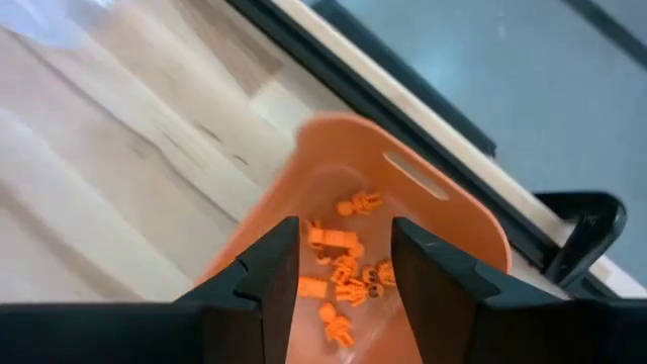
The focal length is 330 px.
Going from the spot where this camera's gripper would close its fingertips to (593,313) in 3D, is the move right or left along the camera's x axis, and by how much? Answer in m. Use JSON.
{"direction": "right", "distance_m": 0.021}

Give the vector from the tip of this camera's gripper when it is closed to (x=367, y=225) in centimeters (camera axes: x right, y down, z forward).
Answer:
(2.5, 1.6, 14.4)

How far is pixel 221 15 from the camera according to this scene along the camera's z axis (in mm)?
274

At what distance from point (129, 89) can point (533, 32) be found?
1.227m

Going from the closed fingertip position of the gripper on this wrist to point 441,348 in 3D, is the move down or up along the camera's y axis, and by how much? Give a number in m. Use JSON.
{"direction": "down", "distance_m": 0.019}

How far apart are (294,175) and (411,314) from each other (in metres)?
0.152

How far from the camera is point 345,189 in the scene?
10.05 inches

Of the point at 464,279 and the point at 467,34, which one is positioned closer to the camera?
the point at 464,279

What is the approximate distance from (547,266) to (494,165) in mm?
84

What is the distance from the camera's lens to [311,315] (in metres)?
0.245

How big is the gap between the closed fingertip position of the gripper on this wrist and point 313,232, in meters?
0.129

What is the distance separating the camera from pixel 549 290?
0.840 feet

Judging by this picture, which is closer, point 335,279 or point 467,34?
point 335,279

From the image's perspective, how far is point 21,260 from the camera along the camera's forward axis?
0.252m

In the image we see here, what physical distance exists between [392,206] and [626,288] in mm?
187

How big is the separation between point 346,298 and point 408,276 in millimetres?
160

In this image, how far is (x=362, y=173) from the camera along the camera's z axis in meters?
0.252

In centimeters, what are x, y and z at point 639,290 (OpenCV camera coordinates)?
(24.4, 8.4, 25.0)

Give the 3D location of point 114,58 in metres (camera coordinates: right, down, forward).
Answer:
(-0.169, -0.101, 0.268)

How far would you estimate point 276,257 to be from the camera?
0.076 metres

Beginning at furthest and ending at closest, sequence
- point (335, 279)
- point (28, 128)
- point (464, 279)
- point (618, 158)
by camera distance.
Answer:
point (618, 158), point (28, 128), point (335, 279), point (464, 279)

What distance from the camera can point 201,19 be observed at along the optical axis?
27.3 cm

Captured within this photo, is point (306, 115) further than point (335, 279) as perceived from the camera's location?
Yes

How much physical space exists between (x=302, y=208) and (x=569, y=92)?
1174 mm

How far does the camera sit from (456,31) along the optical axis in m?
1.051

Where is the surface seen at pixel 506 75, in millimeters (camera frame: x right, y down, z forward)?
(598, -340, 1047)

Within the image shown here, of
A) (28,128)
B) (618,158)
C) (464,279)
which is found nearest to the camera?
(464,279)
